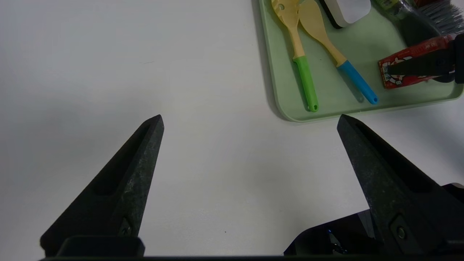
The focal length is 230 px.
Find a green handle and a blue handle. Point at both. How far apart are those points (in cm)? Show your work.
Green handle: at (300, 60), depth ≈ 31.3 cm
Blue handle: at (345, 67), depth ≈ 33.5 cm
Gap across the image ≈ 7.3 cm
Depth gap = 33.5 - 31.3 = 2.2 cm
Total distance = sqrt(gap across the image^2 + depth gap^2) = sqrt(7.3^2 + 2.2^2) = 7.6 cm
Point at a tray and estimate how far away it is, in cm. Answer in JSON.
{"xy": [368, 41], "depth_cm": 36.6}
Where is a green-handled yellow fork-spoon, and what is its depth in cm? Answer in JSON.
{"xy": [290, 17], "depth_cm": 31.2}
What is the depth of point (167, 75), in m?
0.277
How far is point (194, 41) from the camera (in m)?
0.290
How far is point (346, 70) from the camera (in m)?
0.337
